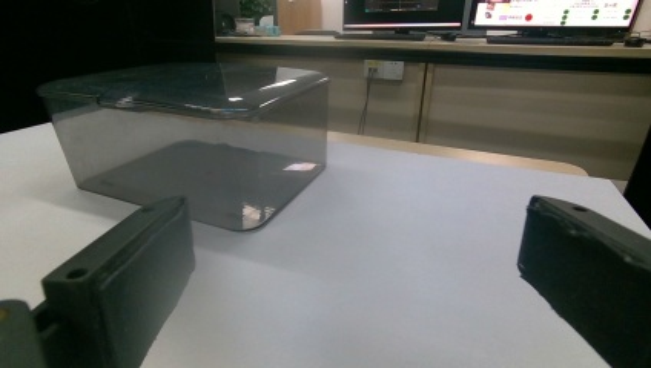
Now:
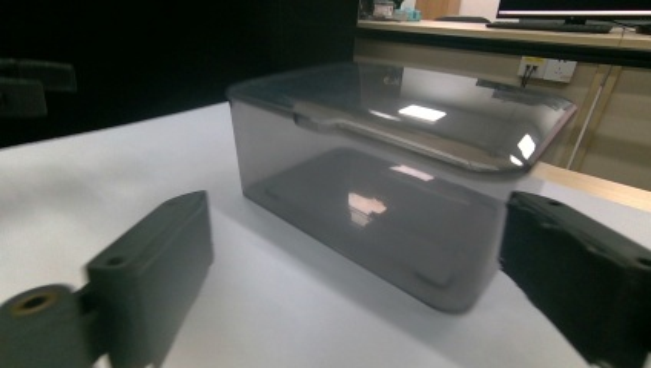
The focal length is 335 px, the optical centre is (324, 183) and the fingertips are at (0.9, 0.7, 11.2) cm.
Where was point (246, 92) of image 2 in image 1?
[55, 88]
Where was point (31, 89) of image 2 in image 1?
out of view
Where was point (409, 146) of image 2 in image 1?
[177, 106]
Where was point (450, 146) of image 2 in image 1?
[206, 102]
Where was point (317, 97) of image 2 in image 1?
[116, 84]
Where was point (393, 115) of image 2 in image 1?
[176, 89]
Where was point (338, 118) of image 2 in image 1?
[130, 96]
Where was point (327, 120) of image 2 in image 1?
[122, 99]
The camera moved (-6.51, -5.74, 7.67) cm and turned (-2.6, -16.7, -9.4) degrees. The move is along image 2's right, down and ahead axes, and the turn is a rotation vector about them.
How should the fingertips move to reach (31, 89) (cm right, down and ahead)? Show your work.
Match in image 1: out of view, so can't triangulate
Estimated depth ~ 22.2 cm
Right of the camera ~ -19.7 cm
Down from the camera ~ -6.3 cm
From the fingertips = (right, down, depth) - fingertips = (-19.7, -6.3, 22.2) - (0.9, 0.7, 11.2) = (-20.6, -7.0, 11.0) cm
Between the fingers? no
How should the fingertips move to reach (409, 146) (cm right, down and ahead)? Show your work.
Match in image 1: (177, 106)
Lens distortion: small
With the camera's turn undone = (177, 106) rotated by (2.6, 16.7, 9.4) degrees = (296, 82)
Disparity in x = 296 - 409 = -113 px
Pixels from centre = 296 - 324 = -28 px
Depth = (focal length * move right - pixels from centre * move ahead) / disparity = (335 * (-6.51) - (-28) * 7.67) / (-113) = (-2180.85 - (-214.76)) / (-113) = -1966.09 / (-113) = 17.4 cm
Right of the camera = (x - centre x) * depth / focal length = (409 - 324) * 17.4 / 335 = 4.4 cm
Down from the camera = (y - centre y) * depth / focal length = (146 - 183) * 17.4 / 335 = -1.9 cm
From the fingertips = (right, down, depth) - fingertips = (4.4, -1.9, 17.4) - (0.9, 0.7, 11.2) = (3.5, -2.6, 6.2) cm
Between the fingers? no
